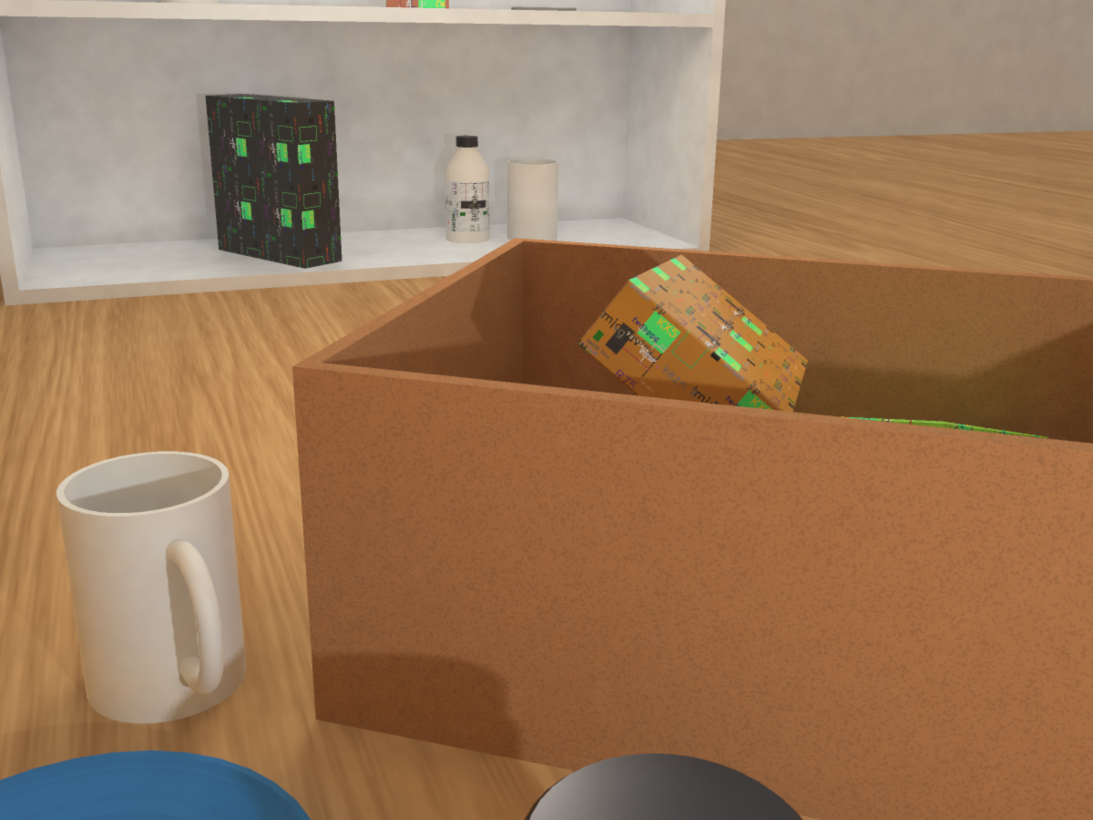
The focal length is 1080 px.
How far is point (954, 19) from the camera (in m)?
3.233
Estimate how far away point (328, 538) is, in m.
0.463
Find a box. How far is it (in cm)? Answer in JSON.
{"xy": [693, 343], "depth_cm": 47.7}
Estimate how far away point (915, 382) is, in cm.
66.2
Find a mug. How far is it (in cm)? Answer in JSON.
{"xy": [149, 584], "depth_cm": 47.0}
